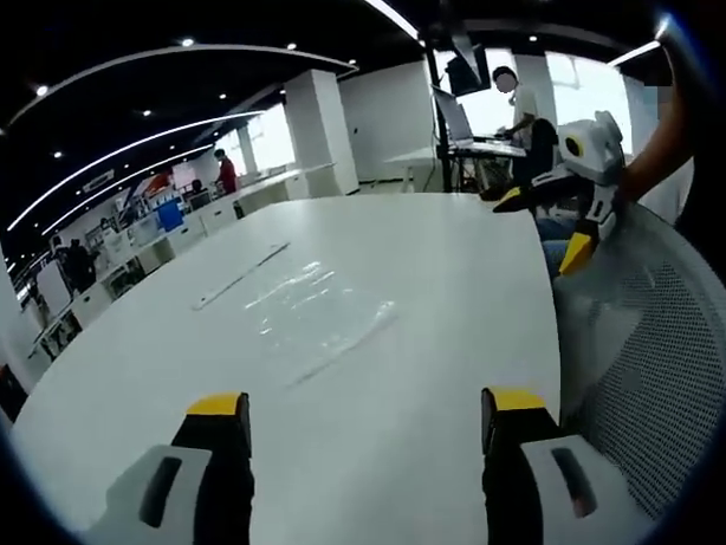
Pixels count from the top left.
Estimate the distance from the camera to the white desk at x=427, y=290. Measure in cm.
35.5
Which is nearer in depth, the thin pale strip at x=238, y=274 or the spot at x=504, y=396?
spot at x=504, y=396
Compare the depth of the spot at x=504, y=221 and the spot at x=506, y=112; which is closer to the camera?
spot at x=504, y=221
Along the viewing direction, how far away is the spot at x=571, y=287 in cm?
24.7
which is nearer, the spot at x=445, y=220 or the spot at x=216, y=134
spot at x=445, y=220
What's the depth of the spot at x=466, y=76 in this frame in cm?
123.0
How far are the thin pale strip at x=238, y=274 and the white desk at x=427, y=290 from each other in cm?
42.4
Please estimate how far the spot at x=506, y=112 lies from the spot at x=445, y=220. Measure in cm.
426.3
